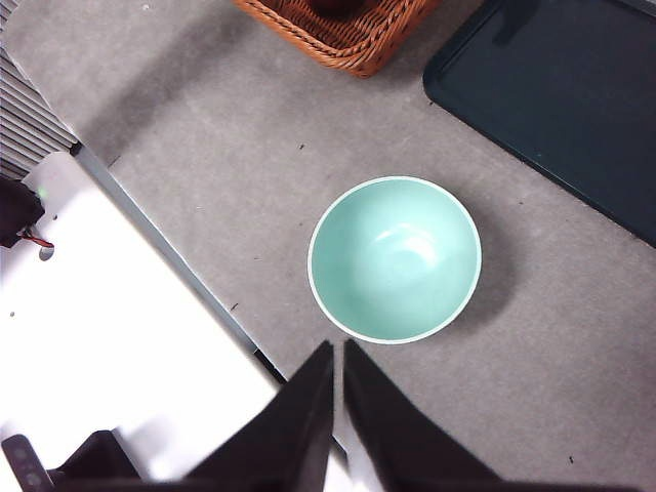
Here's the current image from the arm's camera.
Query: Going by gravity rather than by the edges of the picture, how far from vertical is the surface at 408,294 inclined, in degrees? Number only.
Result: 68
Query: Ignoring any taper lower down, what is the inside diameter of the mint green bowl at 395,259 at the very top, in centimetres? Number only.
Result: 11.0
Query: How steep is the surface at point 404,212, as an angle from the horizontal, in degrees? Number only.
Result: 61
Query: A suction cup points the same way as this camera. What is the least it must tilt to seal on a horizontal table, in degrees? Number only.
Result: 25
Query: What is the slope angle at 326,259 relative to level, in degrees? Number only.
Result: 75
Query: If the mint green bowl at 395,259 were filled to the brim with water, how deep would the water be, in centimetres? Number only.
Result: 5.8
